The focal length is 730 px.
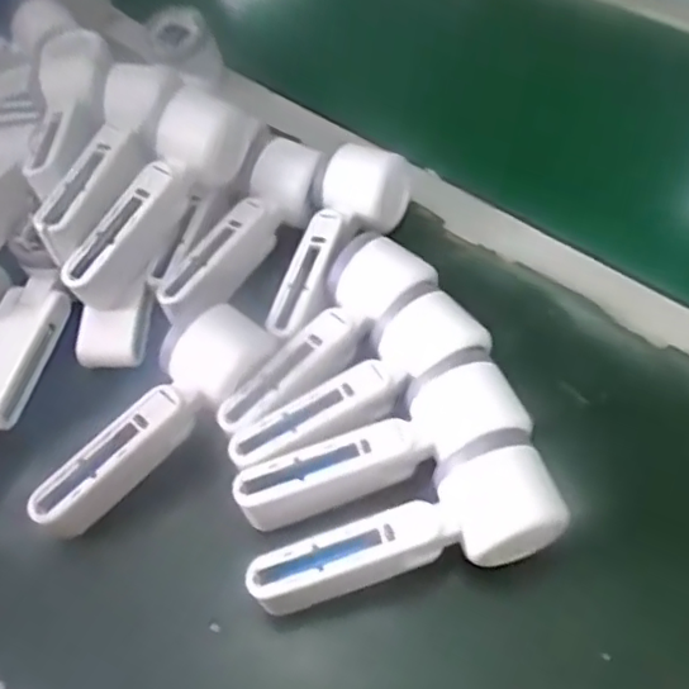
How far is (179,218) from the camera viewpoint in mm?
499

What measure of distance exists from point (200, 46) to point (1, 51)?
6.98 inches

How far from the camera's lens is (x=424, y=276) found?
1.523 ft

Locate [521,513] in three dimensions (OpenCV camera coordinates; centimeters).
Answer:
(8.9, 8.5, 36.9)

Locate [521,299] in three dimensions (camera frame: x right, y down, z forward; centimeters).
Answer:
(12.3, -3.1, 51.2)

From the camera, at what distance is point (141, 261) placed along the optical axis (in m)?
0.48

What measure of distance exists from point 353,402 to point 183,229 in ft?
0.60

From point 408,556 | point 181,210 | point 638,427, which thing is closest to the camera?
point 408,556

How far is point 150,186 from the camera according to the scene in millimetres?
475

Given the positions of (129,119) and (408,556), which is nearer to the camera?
(408,556)

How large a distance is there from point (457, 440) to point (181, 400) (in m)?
0.16

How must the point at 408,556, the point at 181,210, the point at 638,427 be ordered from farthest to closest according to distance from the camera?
the point at 181,210 → the point at 638,427 → the point at 408,556

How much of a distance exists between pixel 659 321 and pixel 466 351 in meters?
0.15

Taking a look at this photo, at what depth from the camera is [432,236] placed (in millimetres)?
537

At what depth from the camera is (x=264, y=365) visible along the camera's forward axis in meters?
0.44

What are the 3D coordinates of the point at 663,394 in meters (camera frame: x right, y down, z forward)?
(0.197, 0.031, 0.455)

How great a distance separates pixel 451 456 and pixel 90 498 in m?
0.20

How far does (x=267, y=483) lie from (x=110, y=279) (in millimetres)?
171

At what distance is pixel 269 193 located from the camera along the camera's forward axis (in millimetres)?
522

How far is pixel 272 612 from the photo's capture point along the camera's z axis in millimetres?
387

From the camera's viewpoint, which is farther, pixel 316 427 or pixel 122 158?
pixel 122 158

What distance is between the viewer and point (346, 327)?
1.487 ft

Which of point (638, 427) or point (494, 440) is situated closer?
point (494, 440)
